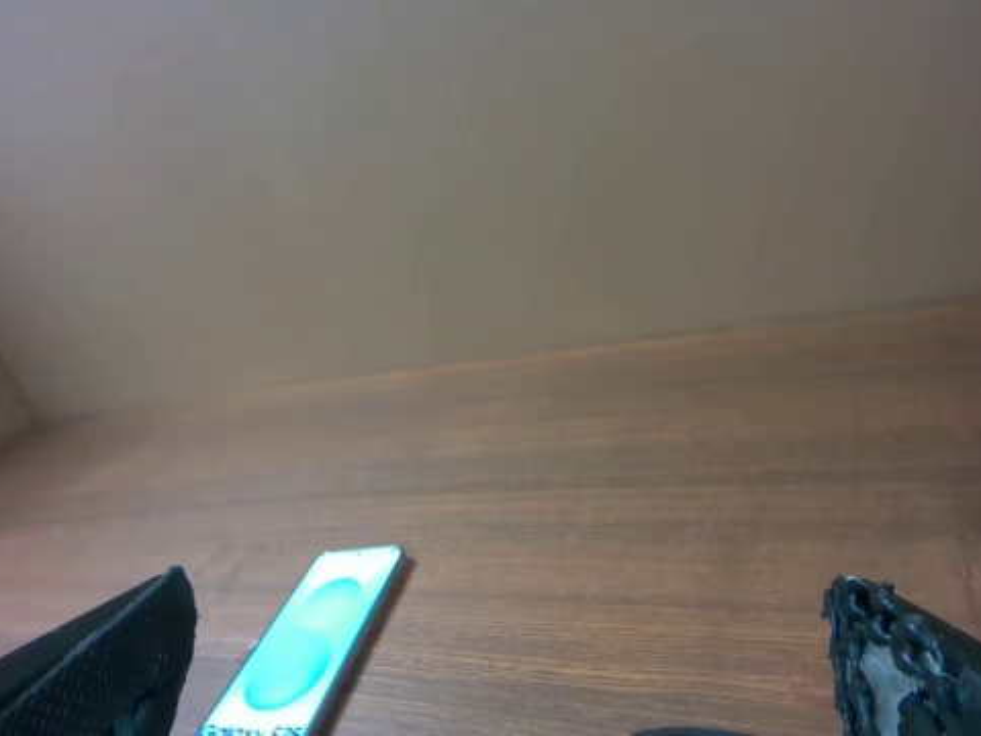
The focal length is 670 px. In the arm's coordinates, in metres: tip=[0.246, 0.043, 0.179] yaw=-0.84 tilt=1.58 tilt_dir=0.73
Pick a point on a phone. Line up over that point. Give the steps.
Phone: at (287, 683)
Spot straight below the gripper: below the picture
Gap right in the picture ≈ -0.175 m
Gap up in the picture ≈ 0.176 m
Picture right, in the arm's axes = (cos(yaw), sin(yaw)) = (cos(-0.84), sin(-0.84)) = (0.667, -0.745)
Picture up, in the arm's axes = (-sin(yaw), cos(yaw)) = (0.745, 0.667)
Move = gap right * picture right + gap up * picture up = -0.175 * (0.667, -0.745) + 0.176 * (0.745, 0.667) = (0.014, 0.248) m
Target = tip + move = (0.246, 0.043) + (0.014, 0.248) = (0.260, 0.291) m
Distance to move = sqrt(0.014^2 + 0.248^2) = 0.248 m
Lined up to begin with (within 0.02 m)? 0.248 >= 0.02, so no
